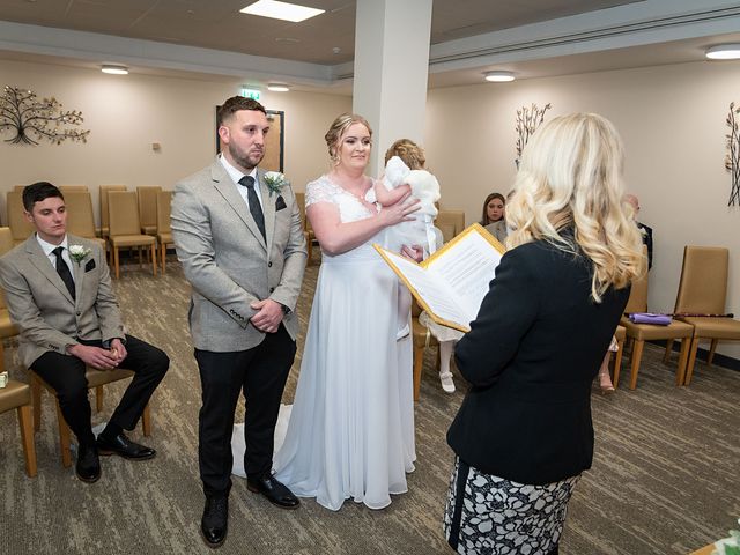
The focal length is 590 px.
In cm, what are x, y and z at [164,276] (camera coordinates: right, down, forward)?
(-270, -1, 774)

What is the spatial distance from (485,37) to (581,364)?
582 cm

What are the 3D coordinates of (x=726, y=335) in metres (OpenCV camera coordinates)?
(2.87, 0.47, 4.72)

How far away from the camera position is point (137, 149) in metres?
9.17

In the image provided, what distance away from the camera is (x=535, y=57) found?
5.91 metres

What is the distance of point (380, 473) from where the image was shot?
2738 mm

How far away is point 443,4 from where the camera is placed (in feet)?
16.9

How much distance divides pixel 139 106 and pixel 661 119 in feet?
24.0

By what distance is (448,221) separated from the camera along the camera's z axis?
6461 mm

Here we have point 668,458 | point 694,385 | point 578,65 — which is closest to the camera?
point 668,458

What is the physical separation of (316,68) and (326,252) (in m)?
7.50

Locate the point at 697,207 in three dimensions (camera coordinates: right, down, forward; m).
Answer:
(3.16, -0.67, 5.66)

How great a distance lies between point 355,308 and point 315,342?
0.31 metres

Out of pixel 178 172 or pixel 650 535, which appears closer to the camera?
pixel 650 535

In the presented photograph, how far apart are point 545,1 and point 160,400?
4.42 m

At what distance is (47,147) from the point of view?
8469 millimetres

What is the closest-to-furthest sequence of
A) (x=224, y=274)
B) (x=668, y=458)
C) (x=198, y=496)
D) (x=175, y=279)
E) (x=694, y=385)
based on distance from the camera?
(x=224, y=274) < (x=198, y=496) < (x=668, y=458) < (x=694, y=385) < (x=175, y=279)

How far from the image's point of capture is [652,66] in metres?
5.93

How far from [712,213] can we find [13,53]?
811cm

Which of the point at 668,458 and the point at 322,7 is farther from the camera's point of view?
the point at 322,7

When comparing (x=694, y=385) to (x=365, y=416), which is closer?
(x=365, y=416)

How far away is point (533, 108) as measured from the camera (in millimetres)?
7492

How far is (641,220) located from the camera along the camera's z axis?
20.4 ft
